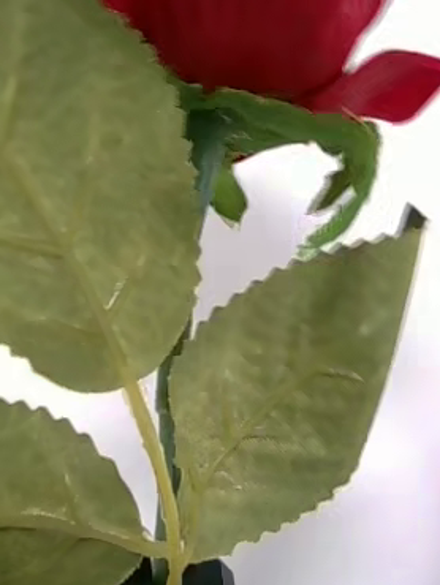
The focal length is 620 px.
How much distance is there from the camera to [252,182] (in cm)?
21.9

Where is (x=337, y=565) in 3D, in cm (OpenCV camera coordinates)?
(3.5, 8.3, 19.5)

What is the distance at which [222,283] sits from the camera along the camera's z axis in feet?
0.677

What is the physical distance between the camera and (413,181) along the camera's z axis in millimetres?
239

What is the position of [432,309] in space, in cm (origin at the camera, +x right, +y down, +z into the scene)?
(7.5, 0.6, 22.8)

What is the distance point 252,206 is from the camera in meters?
0.217

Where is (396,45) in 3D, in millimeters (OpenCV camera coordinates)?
(71, -101, 254)

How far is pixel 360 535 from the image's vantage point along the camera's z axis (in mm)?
200

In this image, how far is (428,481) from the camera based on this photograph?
21.1 cm

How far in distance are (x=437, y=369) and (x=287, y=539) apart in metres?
0.079

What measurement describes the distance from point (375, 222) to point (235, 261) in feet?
0.186

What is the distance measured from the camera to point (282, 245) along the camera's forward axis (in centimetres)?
21.6

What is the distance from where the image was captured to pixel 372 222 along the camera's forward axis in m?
0.229

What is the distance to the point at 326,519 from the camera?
19.8 centimetres
